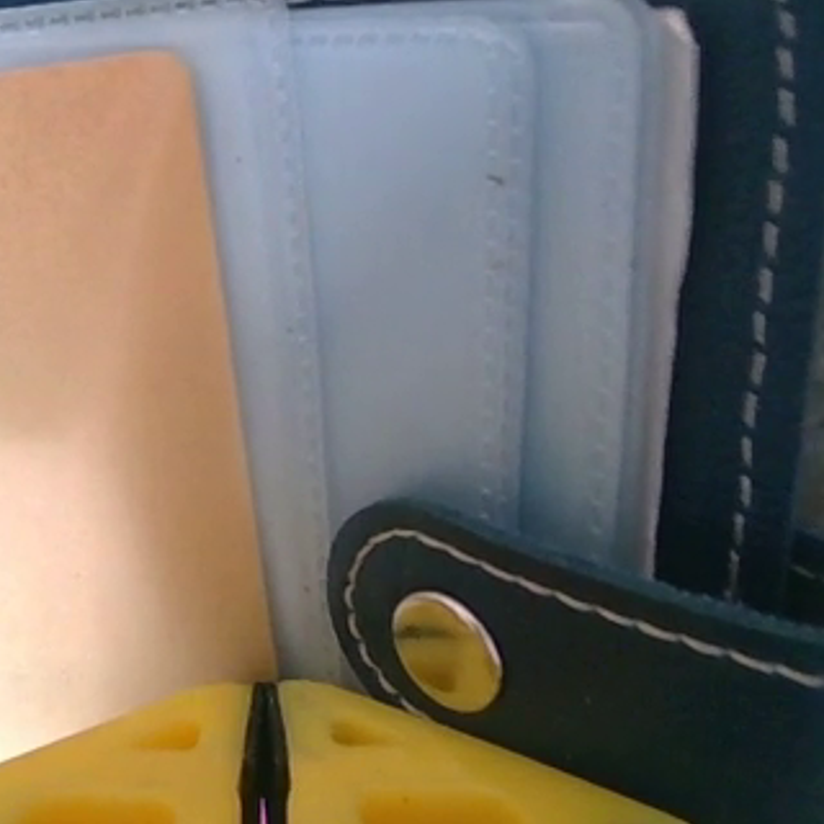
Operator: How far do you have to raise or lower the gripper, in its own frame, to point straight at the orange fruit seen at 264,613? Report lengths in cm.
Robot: no orange fruit in this image
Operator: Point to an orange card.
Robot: 27,379
